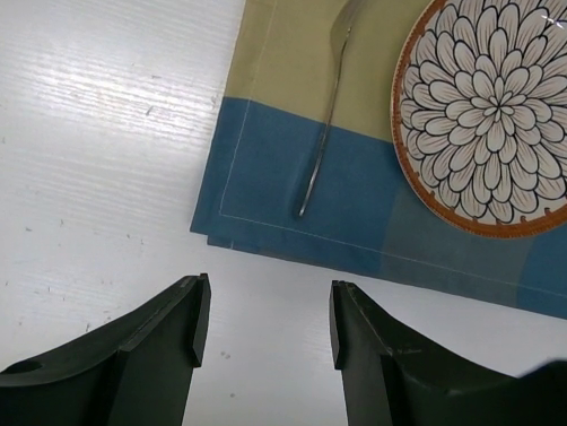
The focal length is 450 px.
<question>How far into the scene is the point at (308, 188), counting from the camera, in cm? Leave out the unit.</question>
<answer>35.7</answer>
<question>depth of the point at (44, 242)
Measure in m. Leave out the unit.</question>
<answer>0.349</answer>
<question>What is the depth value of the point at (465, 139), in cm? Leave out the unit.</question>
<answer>36.3</answer>
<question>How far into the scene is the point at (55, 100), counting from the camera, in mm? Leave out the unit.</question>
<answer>332</answer>
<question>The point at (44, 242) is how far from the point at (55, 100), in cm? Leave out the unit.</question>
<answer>11.0</answer>
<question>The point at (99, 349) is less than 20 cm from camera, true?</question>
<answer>Yes</answer>
